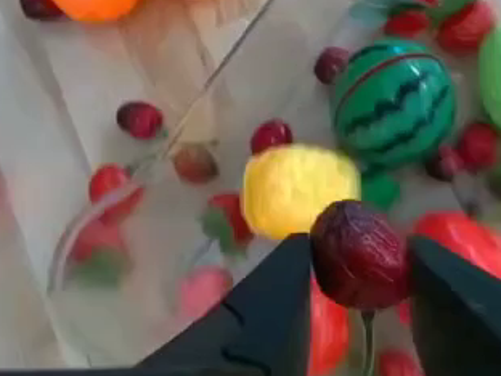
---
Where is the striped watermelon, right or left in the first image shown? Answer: right
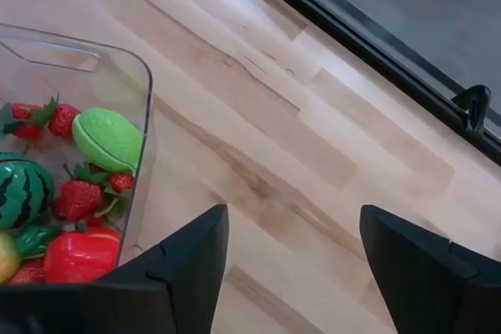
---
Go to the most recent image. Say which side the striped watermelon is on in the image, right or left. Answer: left
